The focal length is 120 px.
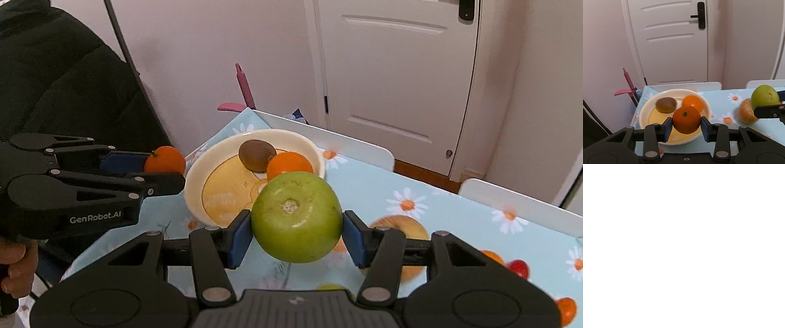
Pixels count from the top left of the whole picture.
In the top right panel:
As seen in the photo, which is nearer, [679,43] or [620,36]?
[620,36]

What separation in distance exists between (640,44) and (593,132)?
3.310 ft

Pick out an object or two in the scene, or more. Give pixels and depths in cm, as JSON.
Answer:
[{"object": "kiwi", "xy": [666, 104], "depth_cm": 34.2}, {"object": "bowl", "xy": [643, 112], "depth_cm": 33.1}, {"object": "tan apple", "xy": [746, 113], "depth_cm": 27.0}]

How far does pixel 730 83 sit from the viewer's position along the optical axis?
3.804 feet

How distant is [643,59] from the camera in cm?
129.1

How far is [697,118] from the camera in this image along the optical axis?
14.0 cm

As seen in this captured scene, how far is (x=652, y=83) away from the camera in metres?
1.482

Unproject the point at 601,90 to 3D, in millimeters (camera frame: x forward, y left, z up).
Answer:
(714, 593, -50)

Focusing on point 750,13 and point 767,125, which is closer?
point 767,125

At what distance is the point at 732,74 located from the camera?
3.502 feet

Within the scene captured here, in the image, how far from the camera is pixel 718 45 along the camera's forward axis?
3.899 ft

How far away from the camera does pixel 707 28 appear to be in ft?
3.583

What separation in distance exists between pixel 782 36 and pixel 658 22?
1047mm

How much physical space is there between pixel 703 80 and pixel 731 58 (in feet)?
1.655

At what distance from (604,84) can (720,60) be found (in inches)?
45.78

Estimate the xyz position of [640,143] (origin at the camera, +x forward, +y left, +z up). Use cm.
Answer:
(26.9, 11.5, -15.9)

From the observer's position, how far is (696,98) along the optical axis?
0.330m

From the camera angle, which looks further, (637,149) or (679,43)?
(679,43)
